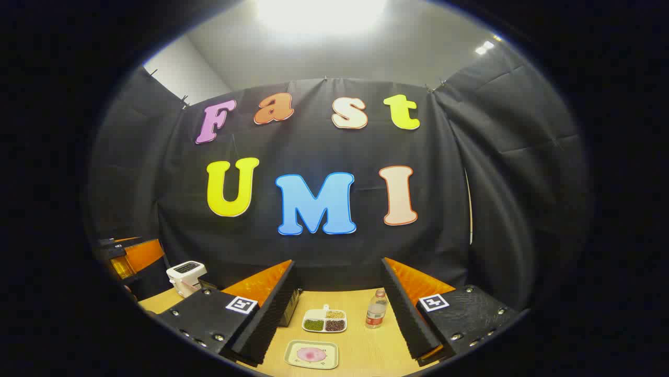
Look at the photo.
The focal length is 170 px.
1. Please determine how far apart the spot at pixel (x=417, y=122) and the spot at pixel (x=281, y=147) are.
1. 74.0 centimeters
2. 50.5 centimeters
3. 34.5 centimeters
1
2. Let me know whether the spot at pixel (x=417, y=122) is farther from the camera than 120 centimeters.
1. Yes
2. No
2
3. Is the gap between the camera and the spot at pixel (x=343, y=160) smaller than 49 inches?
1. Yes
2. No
1
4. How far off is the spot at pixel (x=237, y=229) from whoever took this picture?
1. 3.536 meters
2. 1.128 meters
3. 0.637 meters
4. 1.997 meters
3
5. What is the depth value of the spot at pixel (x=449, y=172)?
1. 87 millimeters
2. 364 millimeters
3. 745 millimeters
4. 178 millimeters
3
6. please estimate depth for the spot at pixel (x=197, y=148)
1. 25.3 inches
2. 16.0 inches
1
